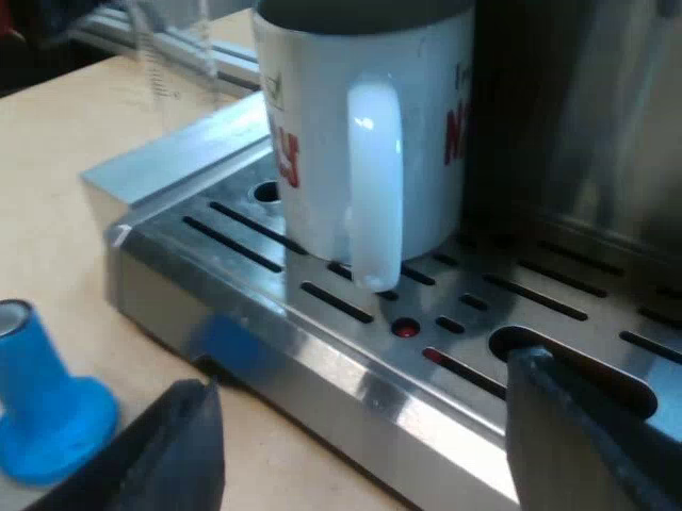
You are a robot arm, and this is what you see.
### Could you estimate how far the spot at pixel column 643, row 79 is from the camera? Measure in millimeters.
230

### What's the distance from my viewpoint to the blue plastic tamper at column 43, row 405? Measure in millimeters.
252

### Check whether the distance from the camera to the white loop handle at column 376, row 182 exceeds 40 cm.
No.

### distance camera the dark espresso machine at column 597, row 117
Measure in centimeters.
24.9

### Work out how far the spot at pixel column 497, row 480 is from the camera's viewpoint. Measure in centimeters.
19.0

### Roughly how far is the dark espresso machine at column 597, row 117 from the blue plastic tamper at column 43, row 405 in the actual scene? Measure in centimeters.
23.8

